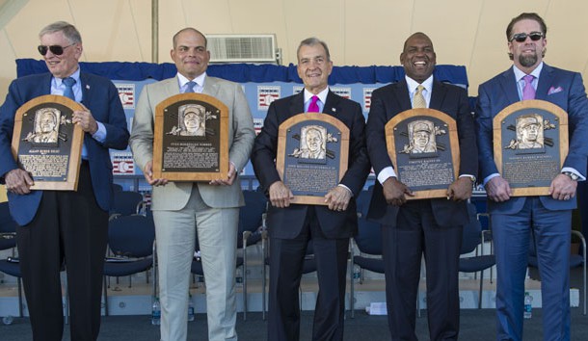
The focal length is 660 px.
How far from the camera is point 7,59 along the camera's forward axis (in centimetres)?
1376

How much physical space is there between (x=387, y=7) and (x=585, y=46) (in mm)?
4201

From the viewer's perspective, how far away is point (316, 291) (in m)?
6.65

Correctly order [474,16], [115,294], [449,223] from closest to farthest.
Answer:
[449,223] → [115,294] → [474,16]

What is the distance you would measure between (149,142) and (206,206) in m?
0.56

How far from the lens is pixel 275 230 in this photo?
4.05 m

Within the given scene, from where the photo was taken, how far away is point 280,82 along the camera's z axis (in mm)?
12047

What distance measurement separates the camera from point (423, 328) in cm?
567

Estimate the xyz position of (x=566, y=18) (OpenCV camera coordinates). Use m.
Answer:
(5.52, -3.08, 13.37)

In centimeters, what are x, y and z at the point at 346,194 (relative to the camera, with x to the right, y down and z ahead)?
(32, 14, 398)

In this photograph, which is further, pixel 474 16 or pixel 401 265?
pixel 474 16

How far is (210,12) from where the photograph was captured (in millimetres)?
13898

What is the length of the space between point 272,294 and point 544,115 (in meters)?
1.99

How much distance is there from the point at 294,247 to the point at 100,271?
1.20 meters

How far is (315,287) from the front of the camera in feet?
22.6

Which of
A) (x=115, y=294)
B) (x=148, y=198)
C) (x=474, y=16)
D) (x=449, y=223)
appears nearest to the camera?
(x=449, y=223)

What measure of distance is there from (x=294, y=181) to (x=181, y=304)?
104cm

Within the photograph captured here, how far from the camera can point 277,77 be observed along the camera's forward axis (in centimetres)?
1198

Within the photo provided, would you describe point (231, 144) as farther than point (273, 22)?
No

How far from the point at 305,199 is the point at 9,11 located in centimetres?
1169

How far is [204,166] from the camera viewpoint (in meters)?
4.00

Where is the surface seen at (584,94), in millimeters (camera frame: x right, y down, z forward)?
(1816, -473, 4117)
